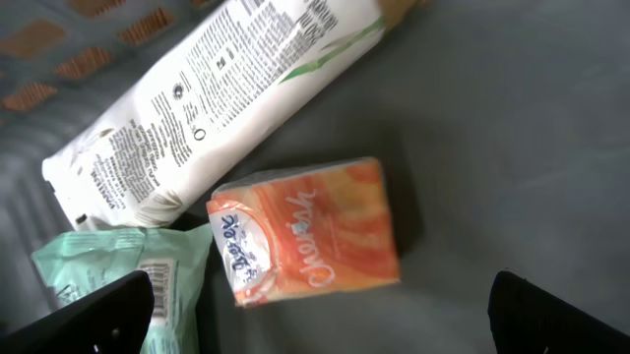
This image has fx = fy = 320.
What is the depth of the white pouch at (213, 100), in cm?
13.8
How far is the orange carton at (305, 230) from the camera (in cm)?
13.8
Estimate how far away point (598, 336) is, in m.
0.06
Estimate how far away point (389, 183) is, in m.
0.15
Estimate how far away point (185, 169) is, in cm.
14.2
